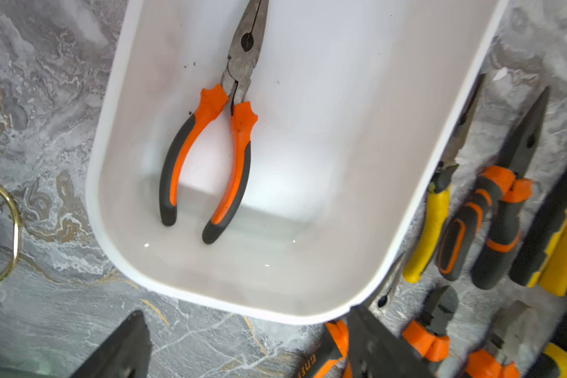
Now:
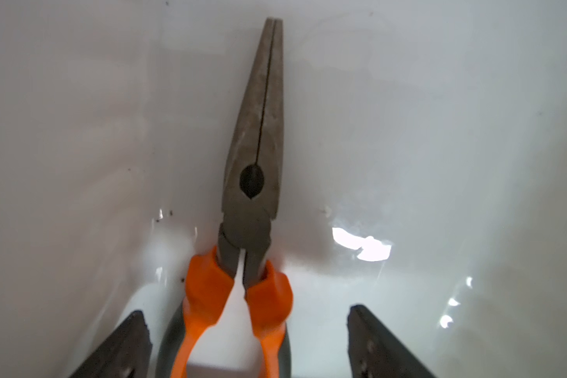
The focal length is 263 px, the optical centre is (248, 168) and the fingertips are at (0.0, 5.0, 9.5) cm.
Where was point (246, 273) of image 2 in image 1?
[234, 98]
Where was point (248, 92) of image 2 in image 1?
out of view
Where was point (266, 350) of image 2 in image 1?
[239, 145]
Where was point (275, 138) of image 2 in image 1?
[262, 22]
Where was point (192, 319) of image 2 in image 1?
[202, 114]
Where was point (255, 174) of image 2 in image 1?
[249, 38]
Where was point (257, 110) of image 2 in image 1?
[256, 5]
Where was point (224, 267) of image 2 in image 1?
[224, 89]
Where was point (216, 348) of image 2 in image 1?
[200, 171]
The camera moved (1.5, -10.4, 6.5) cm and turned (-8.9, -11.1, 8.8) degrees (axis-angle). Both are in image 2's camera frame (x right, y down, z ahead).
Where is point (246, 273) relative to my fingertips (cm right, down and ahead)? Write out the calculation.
Match in image 1: (234, 98)
Lens distortion: small
Corrected for the turn = (234, 98) rotated by (8.9, 11.1, -8.8) degrees = (271, 51)
Disparity in y = 51 − 273 = -222 px
Pixels from centre = 51 − 168 = -117 px
Depth = (focal length × move down − pixels from centre × move ahead) ÷ disparity = (263 × (-10.4) − (-117) × 6.5) ÷ (-222) = (-2735.2 − (-760.5)) ÷ (-222) = -1974.7 ÷ (-222) = 8.9 cm
Right of the camera ≈ -0.1 cm
Down from the camera ≈ 3.3 cm
Offset = (right, down, depth) − fingertips = (-0.1, 3.3, 8.9) − (0.0, 5.0, 9.5) = (-0.1, -1.7, -0.6) cm
Between the fingers? no
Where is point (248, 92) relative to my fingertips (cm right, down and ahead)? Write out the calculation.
Match in image 1: out of view, so can't triangulate
Estimated depth ≈ 7.7 cm
Right of the camera = (x − centre x) × depth ÷ focal length = (248 − 248) × 7.7 ÷ 263 = 0.0 cm
Down from the camera = (y − centre y) × depth ÷ focal length = (92 − 168) × 7.7 ÷ 263 = -2.2 cm
Offset = (right, down, depth) − fingertips = (0.0, -2.2, 7.7) − (0.0, 5.0, 9.5) = (0.0, -7.2, -1.8) cm
Between the fingers? no
